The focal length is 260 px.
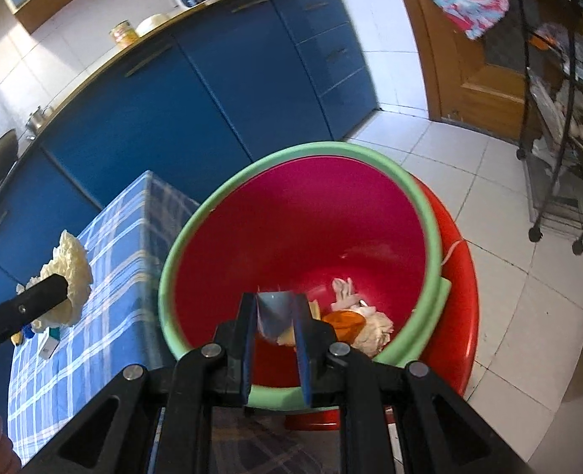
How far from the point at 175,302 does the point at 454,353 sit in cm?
23.1

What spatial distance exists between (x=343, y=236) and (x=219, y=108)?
0.607 m

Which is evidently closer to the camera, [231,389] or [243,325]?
[231,389]

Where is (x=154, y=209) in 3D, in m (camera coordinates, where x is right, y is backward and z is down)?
(-0.199, -0.339, -0.041)

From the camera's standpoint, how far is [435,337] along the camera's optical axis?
0.562ft

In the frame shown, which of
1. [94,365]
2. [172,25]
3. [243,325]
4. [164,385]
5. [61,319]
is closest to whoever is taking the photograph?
[164,385]

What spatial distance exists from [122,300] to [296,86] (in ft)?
2.964

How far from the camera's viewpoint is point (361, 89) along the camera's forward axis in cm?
105.8

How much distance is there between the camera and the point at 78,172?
500mm

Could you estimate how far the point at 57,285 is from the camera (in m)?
0.109

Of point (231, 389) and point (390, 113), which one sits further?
point (390, 113)

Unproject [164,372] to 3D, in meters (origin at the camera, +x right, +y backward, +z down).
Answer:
(-0.040, -0.069, 0.045)

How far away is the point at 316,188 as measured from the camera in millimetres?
295

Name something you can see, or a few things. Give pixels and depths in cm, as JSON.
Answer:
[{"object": "grey scrap", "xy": [274, 313], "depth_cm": 12.3}]

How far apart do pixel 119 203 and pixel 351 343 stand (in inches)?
17.17

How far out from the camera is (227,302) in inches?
11.93

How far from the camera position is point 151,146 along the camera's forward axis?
24.27 inches

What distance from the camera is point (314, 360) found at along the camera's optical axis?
75 mm
